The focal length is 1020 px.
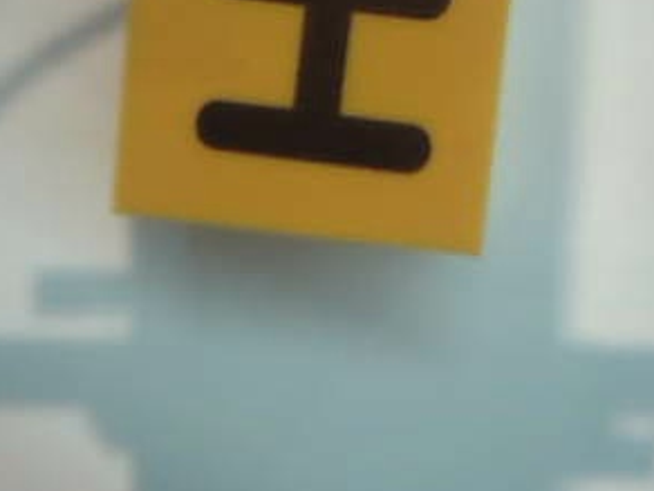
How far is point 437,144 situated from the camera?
0.131m

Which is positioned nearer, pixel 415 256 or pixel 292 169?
pixel 292 169

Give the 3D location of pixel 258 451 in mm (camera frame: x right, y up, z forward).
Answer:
(-13, -38, 192)

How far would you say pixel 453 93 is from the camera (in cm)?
13.0

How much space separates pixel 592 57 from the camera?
0.579ft

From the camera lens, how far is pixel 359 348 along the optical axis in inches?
7.39

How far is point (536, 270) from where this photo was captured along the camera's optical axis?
18.4cm

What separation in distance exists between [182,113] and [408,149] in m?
0.030

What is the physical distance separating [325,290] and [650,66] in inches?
2.77

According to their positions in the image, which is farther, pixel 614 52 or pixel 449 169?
pixel 614 52

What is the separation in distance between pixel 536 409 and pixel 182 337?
2.61 inches

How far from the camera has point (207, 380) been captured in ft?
0.623

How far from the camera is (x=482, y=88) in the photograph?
0.129 metres

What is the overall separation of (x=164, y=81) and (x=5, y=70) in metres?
0.062

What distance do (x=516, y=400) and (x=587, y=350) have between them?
0.052 feet

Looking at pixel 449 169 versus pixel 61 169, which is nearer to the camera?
pixel 449 169

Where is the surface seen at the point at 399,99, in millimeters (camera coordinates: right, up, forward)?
(9, 19, 130)

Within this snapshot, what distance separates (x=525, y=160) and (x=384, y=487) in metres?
0.066

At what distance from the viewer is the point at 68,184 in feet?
0.605

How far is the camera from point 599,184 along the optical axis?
180 millimetres

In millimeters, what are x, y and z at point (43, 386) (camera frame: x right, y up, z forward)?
(-52, -26, 192)
